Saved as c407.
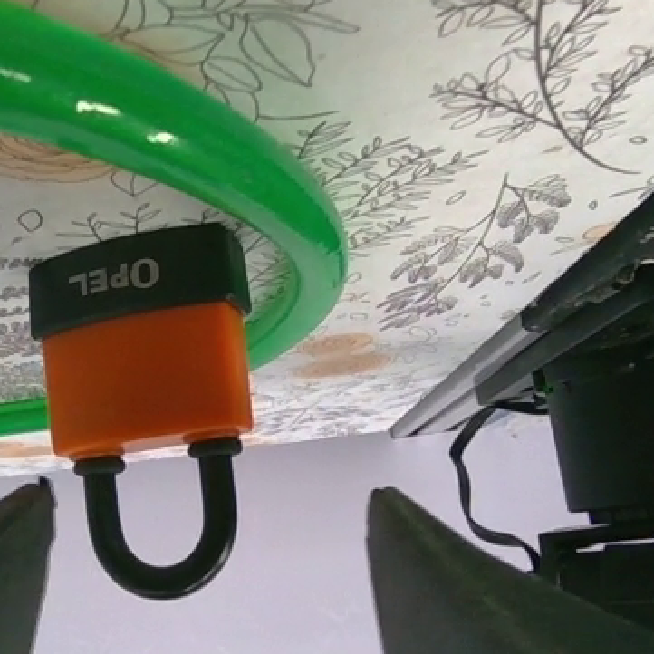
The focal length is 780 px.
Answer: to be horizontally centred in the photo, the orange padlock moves right.
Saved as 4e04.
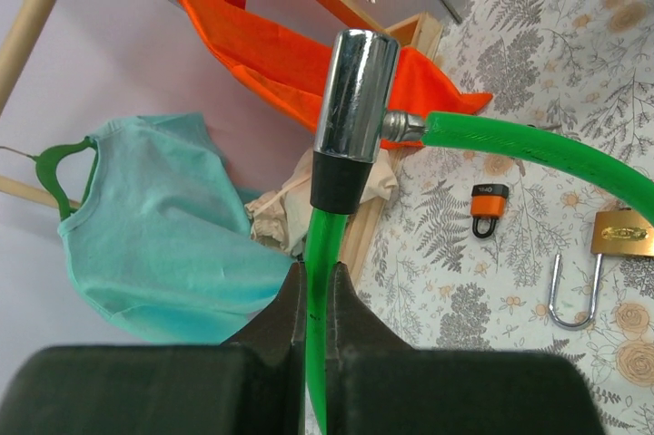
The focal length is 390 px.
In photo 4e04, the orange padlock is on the right.
